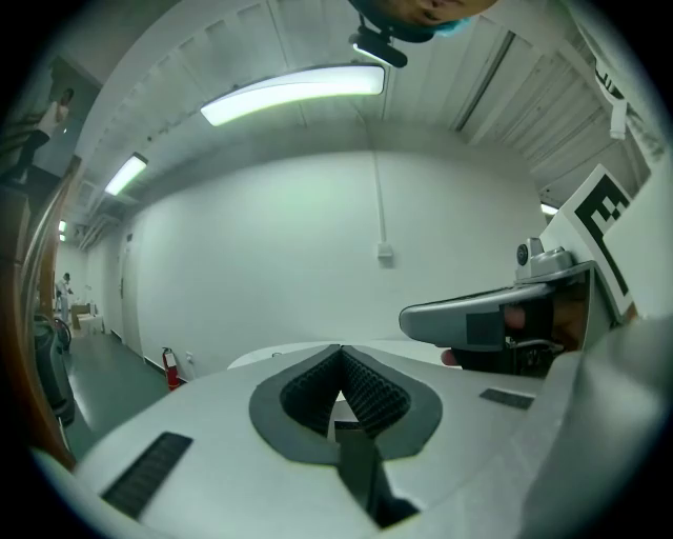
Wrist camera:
From the viewpoint of this photo, pixel (313, 331) is 1.01m away.
The Euclidean distance from pixel (313, 331) to pixel (325, 211) measures 0.83m.
A straight line from pixel (332, 192) to pixel (194, 238) would be 1.33m long.
The camera depth at pixel (332, 192) is 1.09m.
A straight line from pixel (386, 170) to pixel (461, 152) would be 0.82m long.
The estimated depth of pixel (386, 170) from the camera is 1.08m.
